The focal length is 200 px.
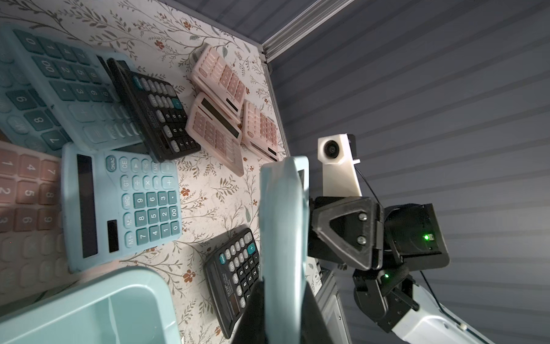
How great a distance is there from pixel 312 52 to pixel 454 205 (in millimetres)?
528

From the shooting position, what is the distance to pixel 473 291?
1.571 ft

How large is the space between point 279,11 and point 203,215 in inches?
20.80

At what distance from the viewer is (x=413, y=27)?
467mm

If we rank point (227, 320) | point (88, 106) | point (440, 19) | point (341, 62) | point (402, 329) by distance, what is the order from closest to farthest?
point (88, 106), point (402, 329), point (227, 320), point (440, 19), point (341, 62)

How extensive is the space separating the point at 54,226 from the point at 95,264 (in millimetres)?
50

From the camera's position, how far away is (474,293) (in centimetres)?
47.9

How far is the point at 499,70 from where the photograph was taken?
402 millimetres

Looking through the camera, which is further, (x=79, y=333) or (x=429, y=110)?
(x=429, y=110)

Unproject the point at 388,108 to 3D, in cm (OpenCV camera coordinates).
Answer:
(28.9, -15.2, 52.1)

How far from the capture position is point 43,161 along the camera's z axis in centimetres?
19.6

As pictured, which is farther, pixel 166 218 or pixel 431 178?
pixel 431 178

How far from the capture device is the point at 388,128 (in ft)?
1.733

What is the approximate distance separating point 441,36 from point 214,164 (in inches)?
21.58

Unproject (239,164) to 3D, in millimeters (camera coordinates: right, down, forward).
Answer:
(-67, -12, 386)

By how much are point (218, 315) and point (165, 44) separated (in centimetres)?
44.2

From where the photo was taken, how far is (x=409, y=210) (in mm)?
242

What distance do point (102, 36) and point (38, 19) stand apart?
2.41 inches

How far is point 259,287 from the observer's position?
0.288 ft

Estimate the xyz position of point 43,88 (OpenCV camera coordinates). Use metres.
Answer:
(-0.210, -0.071, 0.190)

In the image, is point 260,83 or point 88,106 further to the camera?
point 260,83

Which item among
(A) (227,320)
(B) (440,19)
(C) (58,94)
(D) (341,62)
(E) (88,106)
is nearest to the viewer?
(C) (58,94)

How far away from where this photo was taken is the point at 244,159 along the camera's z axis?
0.478 m
